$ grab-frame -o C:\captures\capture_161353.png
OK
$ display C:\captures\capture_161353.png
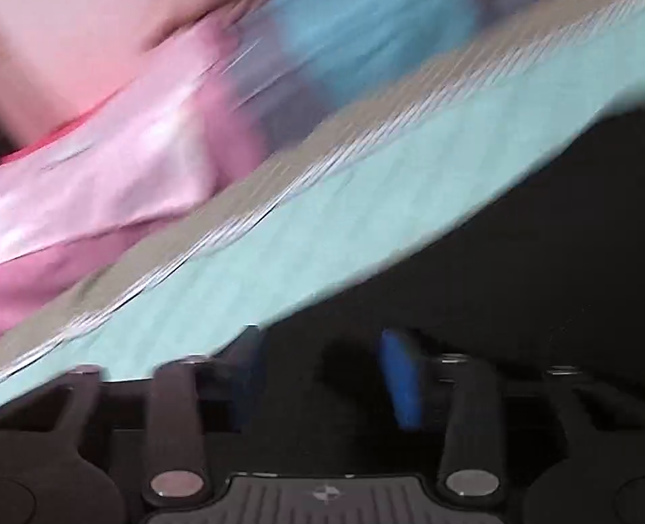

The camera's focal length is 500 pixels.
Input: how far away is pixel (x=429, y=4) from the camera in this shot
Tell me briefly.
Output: Maybe 0.629 meters.
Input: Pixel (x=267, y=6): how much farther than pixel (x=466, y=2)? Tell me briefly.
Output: Looks like 0.238 meters.
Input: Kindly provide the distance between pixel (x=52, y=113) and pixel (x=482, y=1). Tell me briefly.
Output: approx 1.310 meters
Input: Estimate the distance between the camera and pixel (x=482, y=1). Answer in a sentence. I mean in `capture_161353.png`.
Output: It's roughly 0.625 meters from the lens.
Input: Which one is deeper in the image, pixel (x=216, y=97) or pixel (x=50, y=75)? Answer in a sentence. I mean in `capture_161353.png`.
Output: I think pixel (x=50, y=75).
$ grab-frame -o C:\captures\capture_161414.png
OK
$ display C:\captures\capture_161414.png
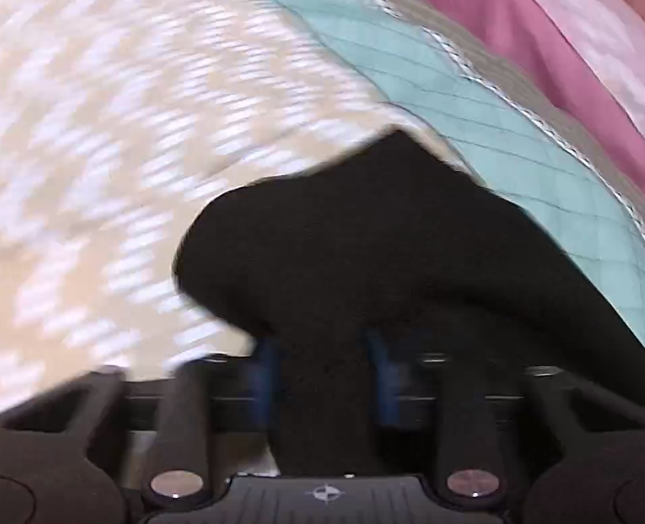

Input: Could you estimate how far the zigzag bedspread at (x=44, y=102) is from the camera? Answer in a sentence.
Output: The camera is 0.205 meters from the zigzag bedspread at (x=44, y=102).
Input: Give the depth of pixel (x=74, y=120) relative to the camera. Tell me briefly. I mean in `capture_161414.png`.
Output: 0.204 meters from the camera.
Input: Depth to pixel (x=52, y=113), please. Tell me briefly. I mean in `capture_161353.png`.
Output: 1.363 meters.
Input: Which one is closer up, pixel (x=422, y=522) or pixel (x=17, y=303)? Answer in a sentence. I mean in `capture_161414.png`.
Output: Pixel (x=422, y=522) is the nearer one.
